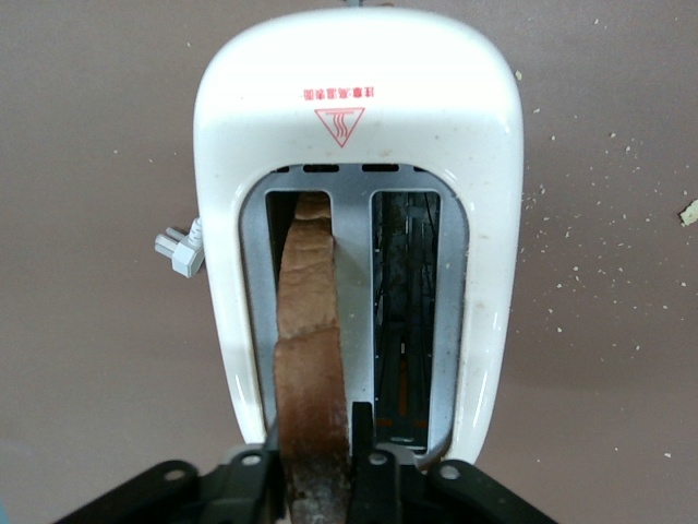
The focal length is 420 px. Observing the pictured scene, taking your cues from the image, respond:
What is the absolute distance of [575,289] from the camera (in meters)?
0.330

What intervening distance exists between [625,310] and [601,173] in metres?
0.114

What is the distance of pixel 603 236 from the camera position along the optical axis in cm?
31.1

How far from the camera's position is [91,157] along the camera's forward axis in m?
0.336

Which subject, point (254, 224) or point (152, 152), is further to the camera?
point (152, 152)

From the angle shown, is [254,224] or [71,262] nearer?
[254,224]

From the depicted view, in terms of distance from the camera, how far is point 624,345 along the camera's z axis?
342 millimetres

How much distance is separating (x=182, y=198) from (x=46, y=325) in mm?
209

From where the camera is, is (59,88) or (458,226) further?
(59,88)

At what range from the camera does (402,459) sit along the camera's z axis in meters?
0.172

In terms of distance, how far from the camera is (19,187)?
1.159ft

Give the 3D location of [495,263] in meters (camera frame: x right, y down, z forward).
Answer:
(0.054, -0.001, 0.160)

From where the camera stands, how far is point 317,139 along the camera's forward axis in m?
0.149

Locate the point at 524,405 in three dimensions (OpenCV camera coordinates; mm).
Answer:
(154, 124, 377)

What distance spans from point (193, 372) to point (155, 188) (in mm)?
180

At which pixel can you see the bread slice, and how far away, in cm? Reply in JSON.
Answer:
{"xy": [311, 360], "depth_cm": 11.7}

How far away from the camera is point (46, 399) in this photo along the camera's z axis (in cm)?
44.7

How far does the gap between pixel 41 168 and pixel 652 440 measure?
1.886ft
